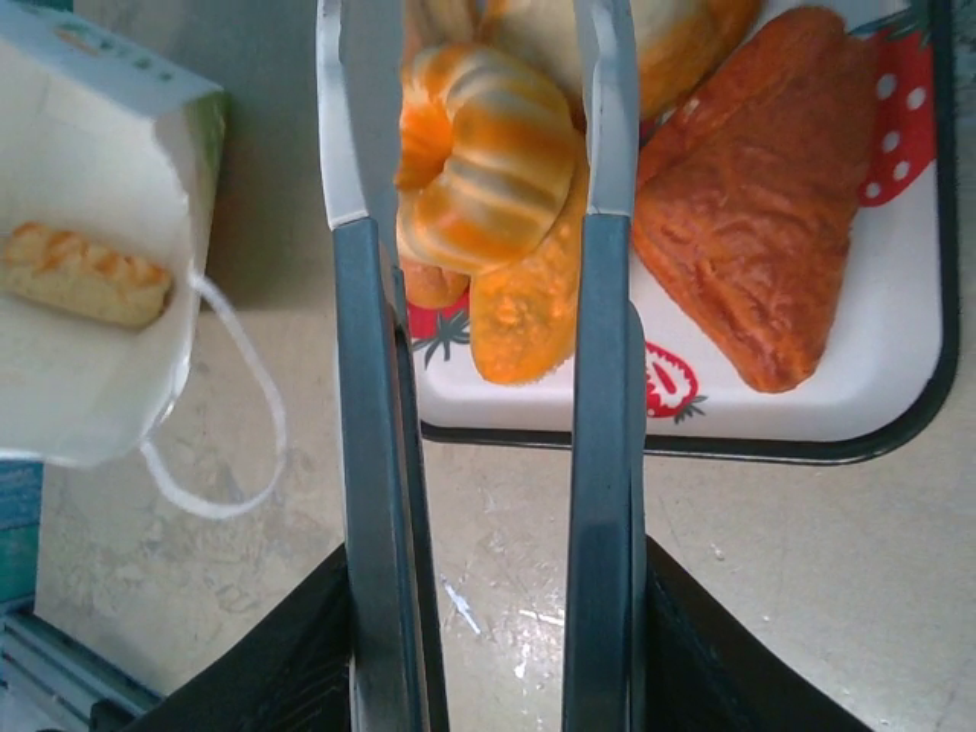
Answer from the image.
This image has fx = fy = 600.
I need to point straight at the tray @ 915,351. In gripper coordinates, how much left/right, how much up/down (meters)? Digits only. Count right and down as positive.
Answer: 0.151, 0.022
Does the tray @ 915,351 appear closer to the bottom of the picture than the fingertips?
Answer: no
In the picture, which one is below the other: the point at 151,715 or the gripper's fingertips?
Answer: the point at 151,715
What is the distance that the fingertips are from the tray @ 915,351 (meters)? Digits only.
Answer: 0.196
